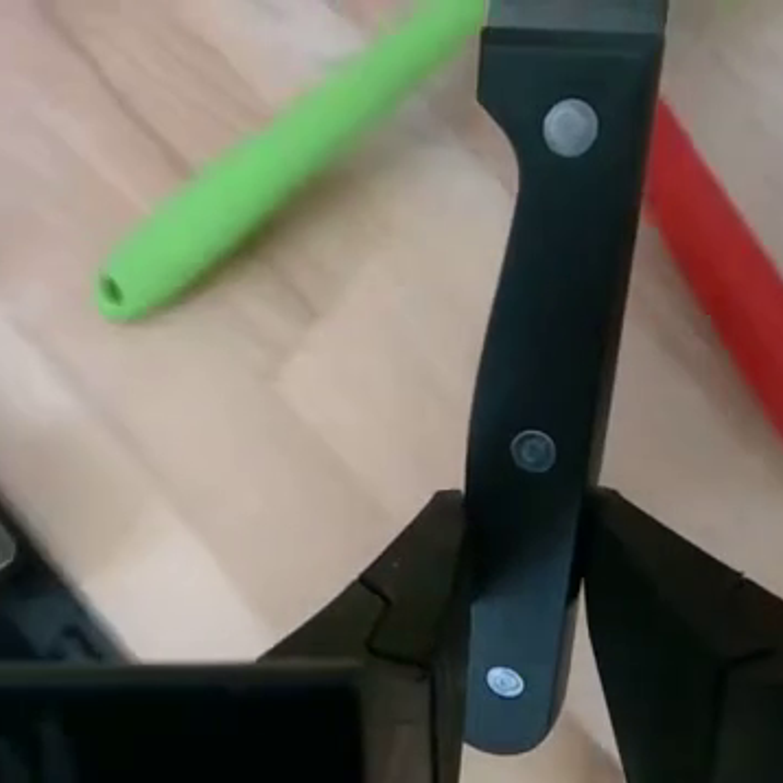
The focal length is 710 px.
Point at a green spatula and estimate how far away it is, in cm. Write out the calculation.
Pixel: (285, 154)
Endpoints: (267, 124), (312, 177)
Apparent span = sqrt((312 - 267)^2 + (177 - 124)^2) = 70 px
Physical span: about 1.4 cm
Distance from the camera = focal length * physical span / apparent span = 710 * 1.4 / 70 = 14.2 cm
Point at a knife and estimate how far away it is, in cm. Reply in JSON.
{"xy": [541, 372], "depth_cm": 9.1}
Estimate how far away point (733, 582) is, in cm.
7.3
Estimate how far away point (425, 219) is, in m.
0.15
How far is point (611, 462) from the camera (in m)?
0.15
